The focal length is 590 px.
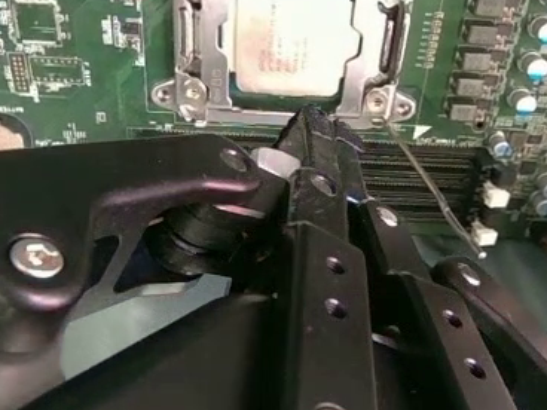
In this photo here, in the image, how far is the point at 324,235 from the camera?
0.100 meters

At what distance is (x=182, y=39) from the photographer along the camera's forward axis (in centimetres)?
20.8

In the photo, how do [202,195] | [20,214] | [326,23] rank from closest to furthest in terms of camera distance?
[20,214], [202,195], [326,23]

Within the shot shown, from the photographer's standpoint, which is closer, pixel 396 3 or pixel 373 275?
pixel 373 275

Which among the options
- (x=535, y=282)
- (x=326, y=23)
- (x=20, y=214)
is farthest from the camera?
(x=535, y=282)

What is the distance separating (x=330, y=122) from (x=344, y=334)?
8.6 centimetres

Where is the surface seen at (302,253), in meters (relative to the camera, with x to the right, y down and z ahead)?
(0.004, 0.007, 0.092)

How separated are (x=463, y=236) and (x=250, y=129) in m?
0.102

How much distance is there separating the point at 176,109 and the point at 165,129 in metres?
0.011

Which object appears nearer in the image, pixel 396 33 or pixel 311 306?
pixel 311 306

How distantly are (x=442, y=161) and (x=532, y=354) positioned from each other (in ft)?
0.490

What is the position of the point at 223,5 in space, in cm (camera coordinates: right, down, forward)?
(-1.7, -6.9, 19.9)

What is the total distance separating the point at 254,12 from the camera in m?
0.200

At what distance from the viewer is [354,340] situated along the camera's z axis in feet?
0.258

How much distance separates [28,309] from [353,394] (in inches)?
1.49

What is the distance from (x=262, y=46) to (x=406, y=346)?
0.142m

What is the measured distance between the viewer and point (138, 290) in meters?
0.103

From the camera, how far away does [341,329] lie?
3.11 inches

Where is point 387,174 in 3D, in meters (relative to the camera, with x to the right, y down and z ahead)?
(0.048, -0.013, 0.247)

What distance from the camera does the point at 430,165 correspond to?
0.800 feet

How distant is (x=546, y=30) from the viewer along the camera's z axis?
20.3 cm

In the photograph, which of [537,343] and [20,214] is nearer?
[20,214]

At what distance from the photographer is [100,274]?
9.3 cm
